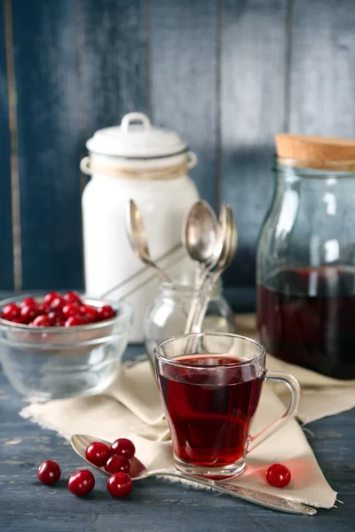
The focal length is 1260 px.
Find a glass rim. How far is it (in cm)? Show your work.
Pixel: (214, 366)
Endpoints: (153, 350), (265, 351)
Size in the image = √((265 - 153)² + (351 - 350)²) = 112 px
Real size ≈ 7.8 cm
Depth = focal length × real size / size in the image = 1260 × 7.8 / 112 = 87.8 cm
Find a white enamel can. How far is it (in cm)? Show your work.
Pixel: (155, 196)
Endpoints: (130, 340), (145, 114)
Size in the image = √((145 - 130)² + (340 - 114)²) = 226 px
Real size ≈ 21.2 cm
Depth = focal length × real size / size in the image = 1260 × 21.2 / 226 = 118.2 cm
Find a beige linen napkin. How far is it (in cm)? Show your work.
Pixel: (151, 426)
Endpoints: (26, 407), (348, 407)
Size in the image = 348 - 26 = 322 px
Real size ≈ 25.2 cm
Depth = focal length × real size / size in the image = 1260 × 25.2 / 322 = 98.6 cm
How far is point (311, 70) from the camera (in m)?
1.279
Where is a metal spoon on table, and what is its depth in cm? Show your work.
Pixel: (205, 482)
Endpoints: (72, 445), (315, 512)
Size in the image = √((315 - 72)² + (512 - 445)²) = 252 px
Real size ≈ 16.9 cm
Depth = focal length × real size / size in the image = 1260 × 16.9 / 252 = 84.5 cm
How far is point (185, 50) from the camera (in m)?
1.278
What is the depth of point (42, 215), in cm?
133.1
